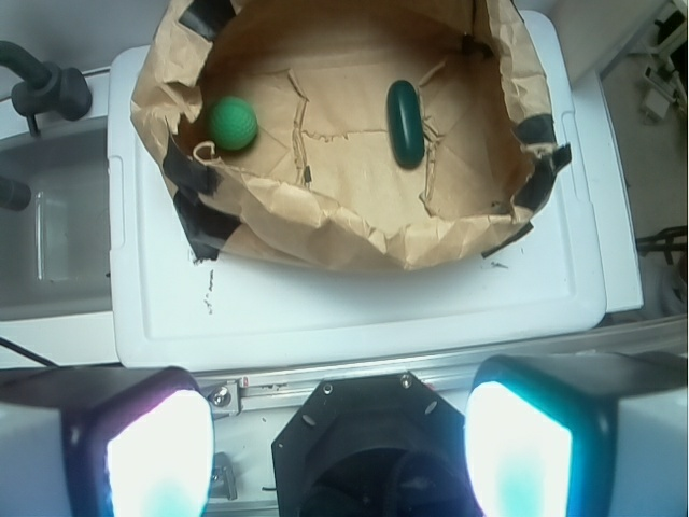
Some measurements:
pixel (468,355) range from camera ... 0.289m
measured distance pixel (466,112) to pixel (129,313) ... 0.335m
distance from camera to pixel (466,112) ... 0.295m
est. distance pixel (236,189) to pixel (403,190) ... 0.146m
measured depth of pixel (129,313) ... 0.298m
